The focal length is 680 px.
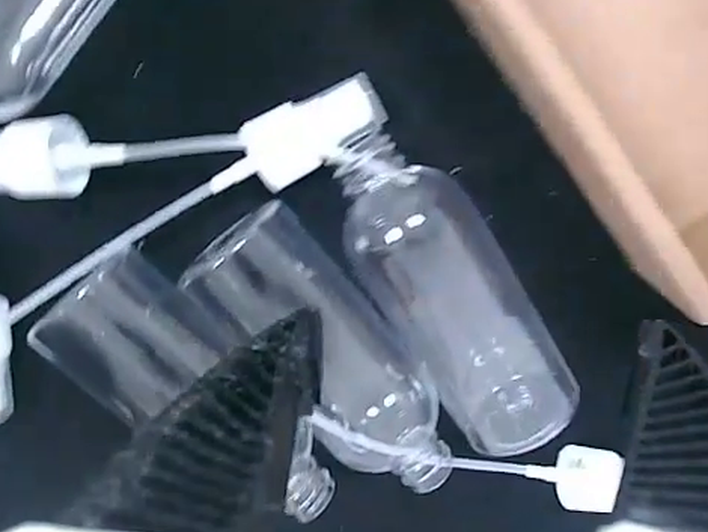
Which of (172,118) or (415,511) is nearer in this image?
(172,118)

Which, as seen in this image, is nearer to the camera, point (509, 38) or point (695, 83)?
point (509, 38)

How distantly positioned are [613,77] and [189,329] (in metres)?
0.168

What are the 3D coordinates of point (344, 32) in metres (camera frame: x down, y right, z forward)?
(-0.076, -0.003, 0.220)

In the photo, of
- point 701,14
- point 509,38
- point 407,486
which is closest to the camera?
point 509,38

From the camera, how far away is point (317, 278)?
23.5 cm

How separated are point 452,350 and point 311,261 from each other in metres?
0.057

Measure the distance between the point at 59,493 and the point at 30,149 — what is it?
135 millimetres

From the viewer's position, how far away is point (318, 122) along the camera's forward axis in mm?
219

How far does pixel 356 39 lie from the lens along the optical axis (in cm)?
22.1

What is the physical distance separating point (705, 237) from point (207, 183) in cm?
17.0

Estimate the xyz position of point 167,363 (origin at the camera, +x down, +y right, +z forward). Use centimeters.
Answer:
(3.4, -6.4, 24.0)

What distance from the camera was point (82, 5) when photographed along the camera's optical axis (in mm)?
203

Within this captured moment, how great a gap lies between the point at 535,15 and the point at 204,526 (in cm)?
18.9

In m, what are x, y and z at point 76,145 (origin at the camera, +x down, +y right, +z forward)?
(-0.038, -0.087, 0.219)

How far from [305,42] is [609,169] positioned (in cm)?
10.5

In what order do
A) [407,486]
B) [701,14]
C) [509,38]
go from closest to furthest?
1. [509,38]
2. [701,14]
3. [407,486]

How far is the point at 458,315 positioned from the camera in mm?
224

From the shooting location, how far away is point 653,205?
0.599ft

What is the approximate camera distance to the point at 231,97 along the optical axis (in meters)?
0.226

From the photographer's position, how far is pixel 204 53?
22.3 cm

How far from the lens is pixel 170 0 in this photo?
21.8 centimetres

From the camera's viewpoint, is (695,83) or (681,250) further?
(695,83)
